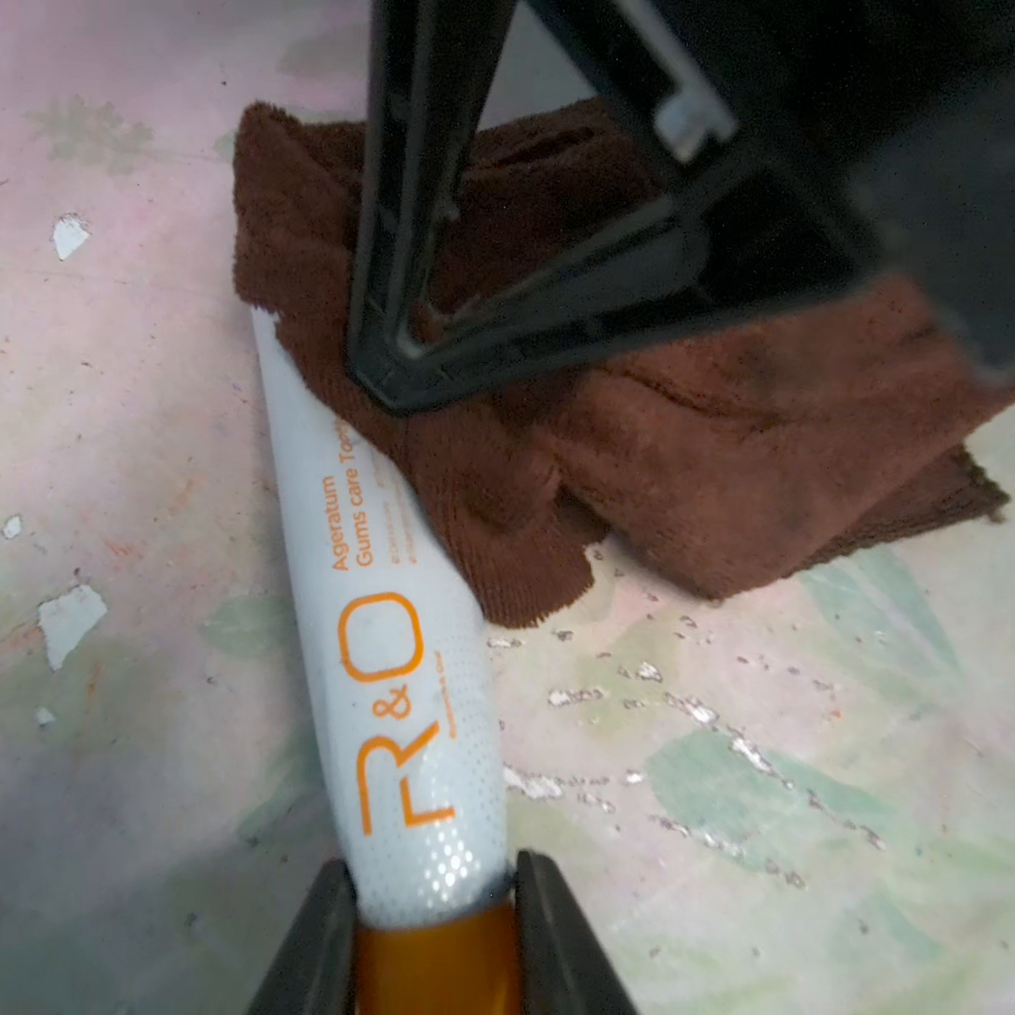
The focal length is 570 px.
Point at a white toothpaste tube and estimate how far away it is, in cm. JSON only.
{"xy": [392, 625], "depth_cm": 9.5}
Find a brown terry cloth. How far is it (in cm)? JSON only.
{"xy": [765, 446], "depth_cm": 11.6}
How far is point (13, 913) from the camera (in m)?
0.107
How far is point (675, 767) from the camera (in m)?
0.114
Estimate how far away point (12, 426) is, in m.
0.130
